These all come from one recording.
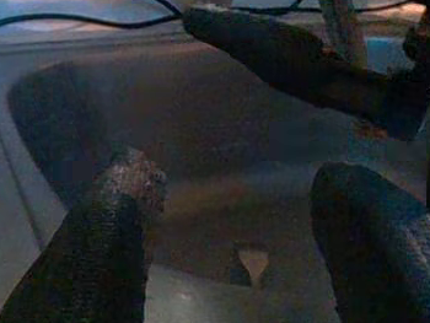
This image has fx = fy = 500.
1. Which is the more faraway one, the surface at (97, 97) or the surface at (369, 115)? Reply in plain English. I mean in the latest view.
Between the surface at (97, 97) and the surface at (369, 115), the object deeper in the scene is the surface at (97, 97).
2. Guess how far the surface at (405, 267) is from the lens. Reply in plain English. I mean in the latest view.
Relative to the camera, the surface at (405, 267) sits at a depth of 69 millimetres.
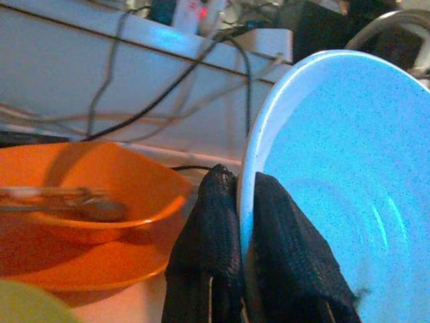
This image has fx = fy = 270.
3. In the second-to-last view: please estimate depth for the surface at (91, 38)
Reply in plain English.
The camera is separated from the surface at (91, 38) by 477 millimetres.
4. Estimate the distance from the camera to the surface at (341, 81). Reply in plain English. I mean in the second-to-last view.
Looking through the camera, the surface at (341, 81) is about 170 millimetres away.
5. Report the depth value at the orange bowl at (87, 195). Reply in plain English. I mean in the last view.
In camera coordinates, the orange bowl at (87, 195) has a depth of 313 millimetres.
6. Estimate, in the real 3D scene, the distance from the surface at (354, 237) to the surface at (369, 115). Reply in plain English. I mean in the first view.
The estimated distance from the surface at (369, 115) to the surface at (354, 237) is 94 millimetres.
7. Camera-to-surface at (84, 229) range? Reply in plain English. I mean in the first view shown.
The distance from the camera to the surface at (84, 229) is 75 millimetres.
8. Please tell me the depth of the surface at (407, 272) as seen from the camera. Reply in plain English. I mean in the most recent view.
The distance from the camera to the surface at (407, 272) comes out to 149 millimetres.
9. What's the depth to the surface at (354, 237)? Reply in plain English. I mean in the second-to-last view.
From where the picture was taken, the surface at (354, 237) is about 83 millimetres away.
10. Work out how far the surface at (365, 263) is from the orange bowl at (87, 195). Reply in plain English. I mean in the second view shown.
The distance of the surface at (365, 263) from the orange bowl at (87, 195) is about 284 millimetres.
